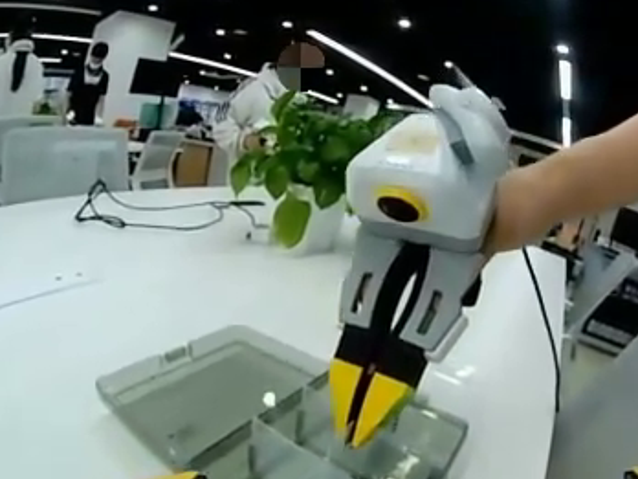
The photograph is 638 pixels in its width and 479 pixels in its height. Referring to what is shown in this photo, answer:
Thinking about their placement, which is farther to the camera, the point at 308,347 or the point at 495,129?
the point at 308,347

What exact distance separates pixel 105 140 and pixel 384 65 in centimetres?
497.7

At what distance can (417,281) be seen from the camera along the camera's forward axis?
22.8cm

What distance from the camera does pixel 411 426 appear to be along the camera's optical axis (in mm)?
261

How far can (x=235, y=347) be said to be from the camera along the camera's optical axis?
344 millimetres

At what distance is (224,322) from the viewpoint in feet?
1.430

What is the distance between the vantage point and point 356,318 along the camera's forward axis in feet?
0.731

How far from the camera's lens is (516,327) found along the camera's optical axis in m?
0.571

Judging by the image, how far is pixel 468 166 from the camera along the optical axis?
178mm

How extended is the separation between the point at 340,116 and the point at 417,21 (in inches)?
167.06

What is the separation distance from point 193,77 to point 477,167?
5885mm

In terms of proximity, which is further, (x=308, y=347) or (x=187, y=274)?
(x=187, y=274)

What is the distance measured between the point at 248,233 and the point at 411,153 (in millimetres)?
651

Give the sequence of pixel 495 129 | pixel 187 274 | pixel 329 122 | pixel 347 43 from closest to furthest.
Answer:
pixel 495 129, pixel 187 274, pixel 329 122, pixel 347 43

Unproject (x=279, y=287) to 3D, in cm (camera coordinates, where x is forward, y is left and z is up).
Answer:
(56.7, 5.9, -6.8)

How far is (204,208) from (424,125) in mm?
894

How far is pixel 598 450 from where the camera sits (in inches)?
8.60

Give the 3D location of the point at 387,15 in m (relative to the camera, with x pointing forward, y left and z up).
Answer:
(4.120, -0.648, 2.761)

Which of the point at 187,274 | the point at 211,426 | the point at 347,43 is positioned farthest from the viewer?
the point at 347,43

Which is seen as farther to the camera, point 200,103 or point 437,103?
point 200,103

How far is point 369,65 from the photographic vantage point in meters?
5.335

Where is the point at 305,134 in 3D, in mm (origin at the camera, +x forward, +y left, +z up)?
(717, 32, 197)

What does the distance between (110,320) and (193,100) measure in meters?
5.465
